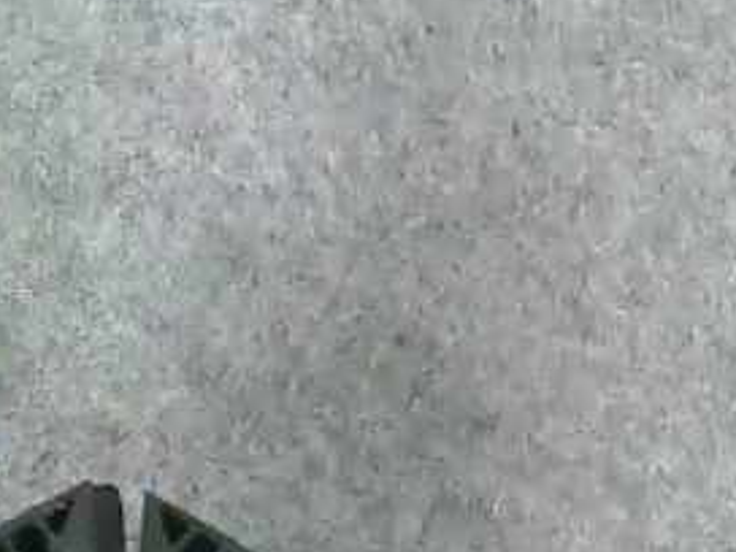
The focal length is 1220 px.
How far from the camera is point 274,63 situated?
0.28 m

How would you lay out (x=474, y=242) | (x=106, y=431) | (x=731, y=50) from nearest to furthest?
1. (x=106, y=431)
2. (x=474, y=242)
3. (x=731, y=50)

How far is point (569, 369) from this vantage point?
0.32 m

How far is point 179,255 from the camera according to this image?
0.878 ft

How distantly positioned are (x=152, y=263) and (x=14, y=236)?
31 millimetres

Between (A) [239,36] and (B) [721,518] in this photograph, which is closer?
(A) [239,36]

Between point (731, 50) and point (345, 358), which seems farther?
point (731, 50)

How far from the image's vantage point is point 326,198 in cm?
28.7

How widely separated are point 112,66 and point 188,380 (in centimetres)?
7.1

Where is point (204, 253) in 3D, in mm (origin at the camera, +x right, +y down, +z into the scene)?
(-36, -5, 271)

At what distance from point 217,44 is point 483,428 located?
113 mm

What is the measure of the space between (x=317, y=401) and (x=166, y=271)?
0.05 metres

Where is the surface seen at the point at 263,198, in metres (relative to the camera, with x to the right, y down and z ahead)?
(-0.024, -0.018, 0.279)

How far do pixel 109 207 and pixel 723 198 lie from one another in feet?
0.58

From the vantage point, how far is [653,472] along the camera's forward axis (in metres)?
0.33

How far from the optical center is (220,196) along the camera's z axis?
274 mm

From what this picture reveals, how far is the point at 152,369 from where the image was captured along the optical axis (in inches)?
10.33

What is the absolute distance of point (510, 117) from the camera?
0.32m

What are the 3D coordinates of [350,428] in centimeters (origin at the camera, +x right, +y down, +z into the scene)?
(-0.4, 3.6, 28.6)

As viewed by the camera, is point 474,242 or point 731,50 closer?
point 474,242

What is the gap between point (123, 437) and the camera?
25.8 cm

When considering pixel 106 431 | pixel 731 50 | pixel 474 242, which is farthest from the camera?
pixel 731 50
